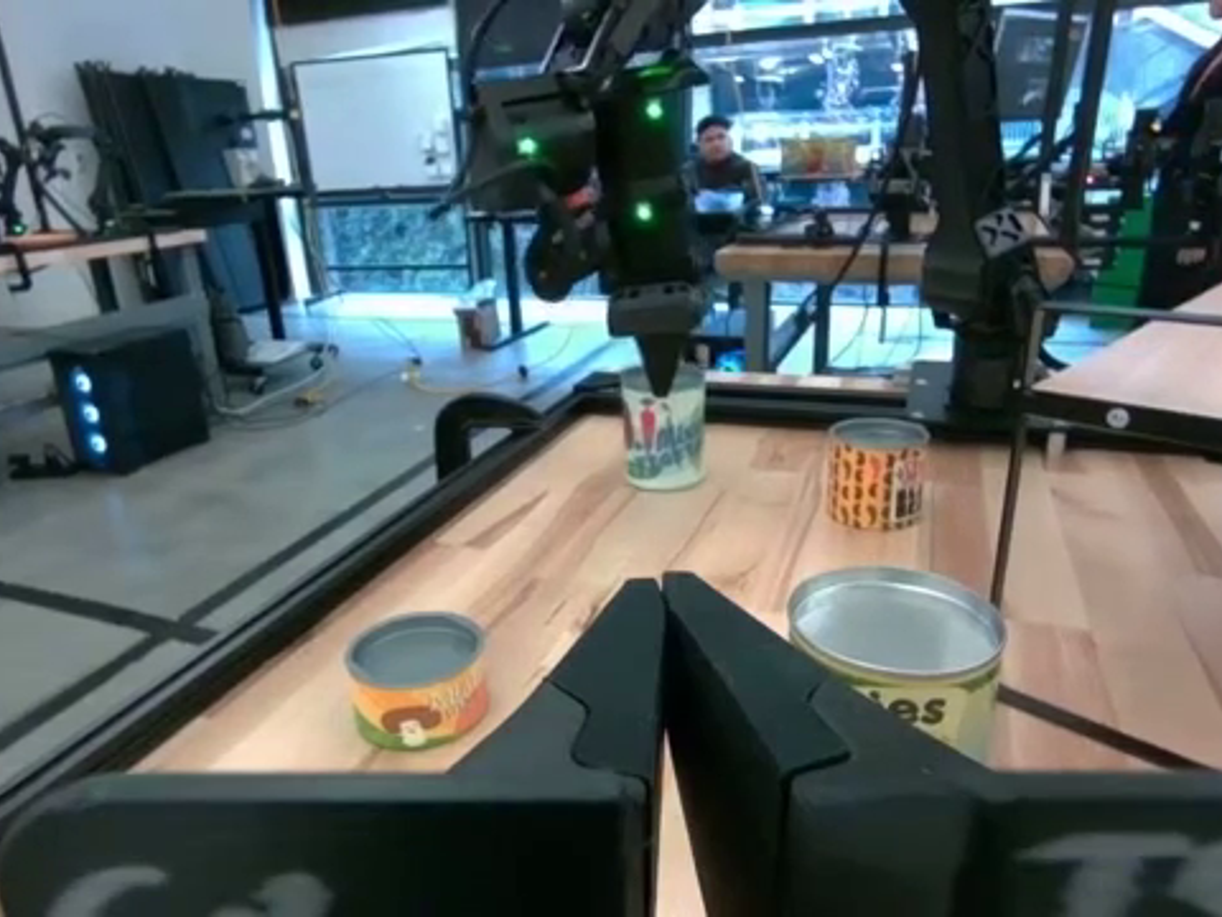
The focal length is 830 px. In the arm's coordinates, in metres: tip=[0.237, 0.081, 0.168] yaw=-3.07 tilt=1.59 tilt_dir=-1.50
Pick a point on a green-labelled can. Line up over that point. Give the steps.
Green-labelled can: at (892, 625)
Going straight down, the gripper lands: below the picture
Error right in the picture ~ 0.086 m
Error up in the picture ~ 0.140 m
Picture right, in the arm's axes = (cos(yaw), sin(yaw)) = (cos(-3.07), sin(-3.07)) = (-0.997, -0.072)
Picture up, in the arm's axes = (-sin(yaw), cos(yaw)) = (0.072, -0.997)
Move = error right * picture right + error up * picture up = 0.086 * (-0.997, -0.072) + 0.140 * (0.072, -0.997) = (-0.076, -0.146) m
Goal = tip + move = (0.237, 0.081) + (-0.076, -0.146) = (0.161, -0.065) m
Distance to move = sqrt((-0.076)**2 + (-0.146)**2) = 0.165 m
Already lined up (within 0.02 m)? 0.165 >= 0.02, so no
